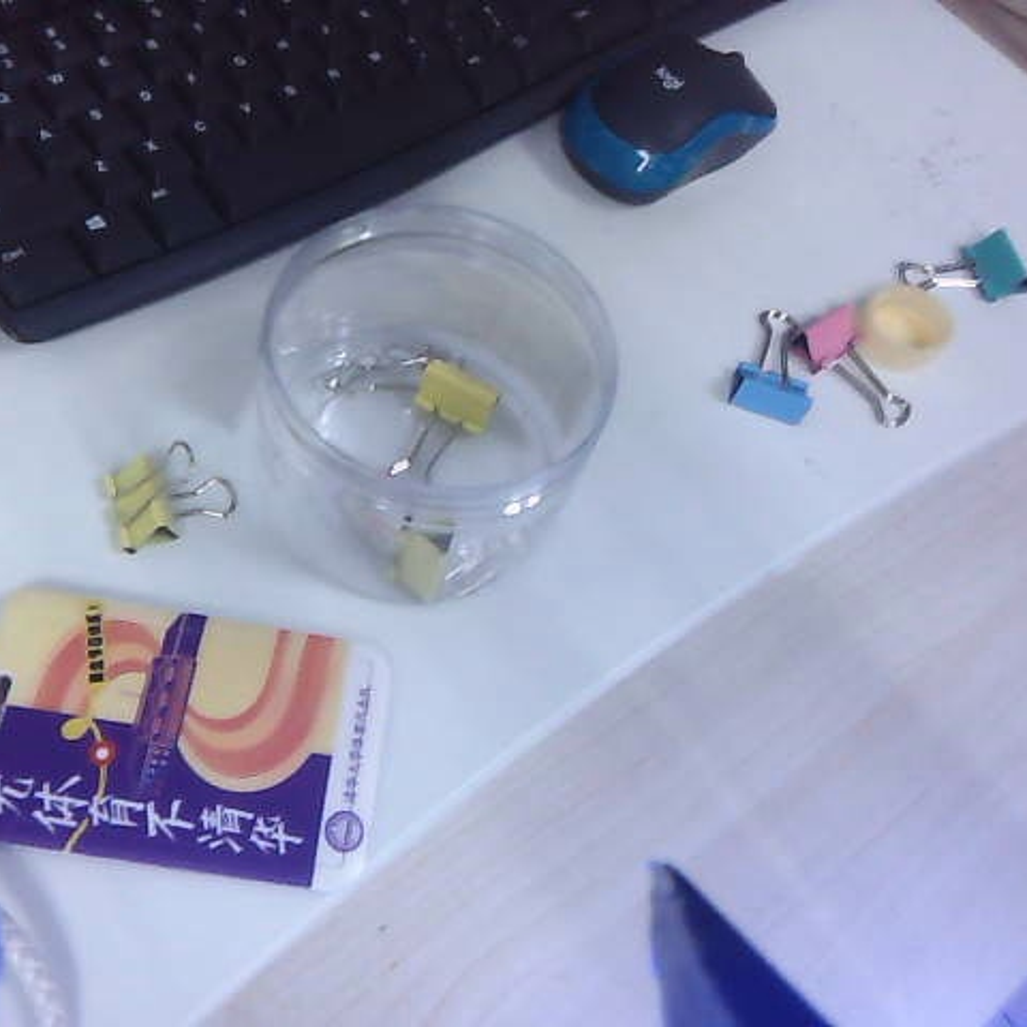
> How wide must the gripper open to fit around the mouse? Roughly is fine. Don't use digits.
five centimetres
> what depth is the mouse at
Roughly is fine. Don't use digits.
thirty-seven centimetres
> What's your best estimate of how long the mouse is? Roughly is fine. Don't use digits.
eight centimetres
